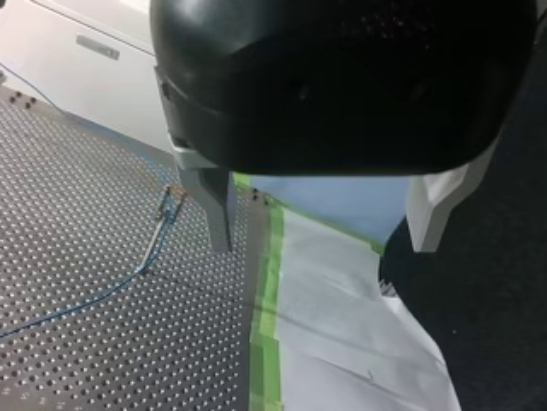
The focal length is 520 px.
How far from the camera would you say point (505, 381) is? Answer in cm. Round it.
87
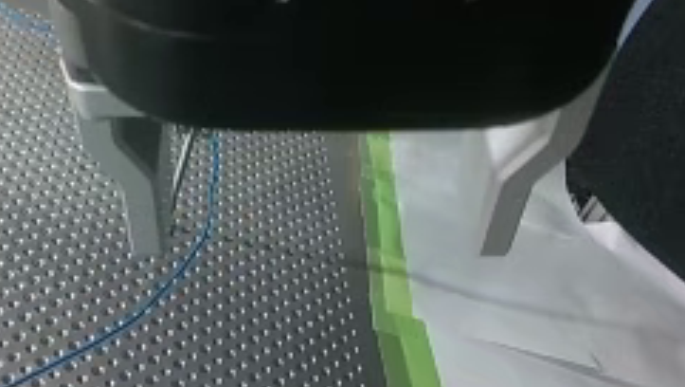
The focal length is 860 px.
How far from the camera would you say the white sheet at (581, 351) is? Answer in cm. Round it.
85
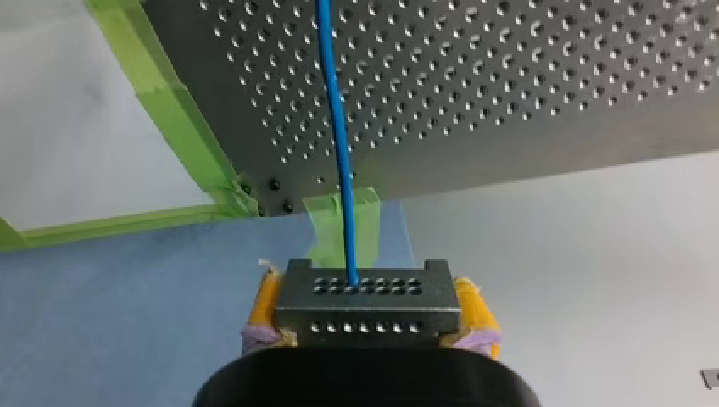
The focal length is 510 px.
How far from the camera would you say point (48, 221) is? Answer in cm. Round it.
54
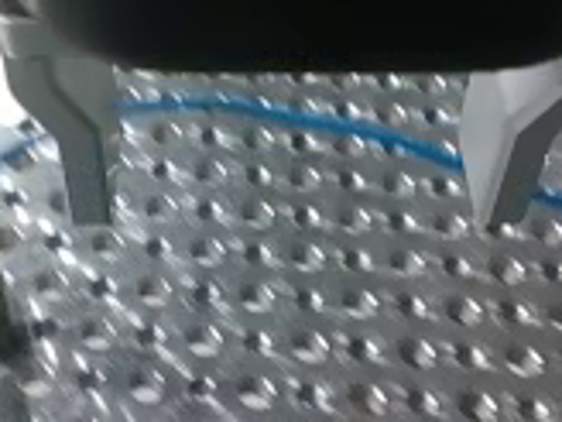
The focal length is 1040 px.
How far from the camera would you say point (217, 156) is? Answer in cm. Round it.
32
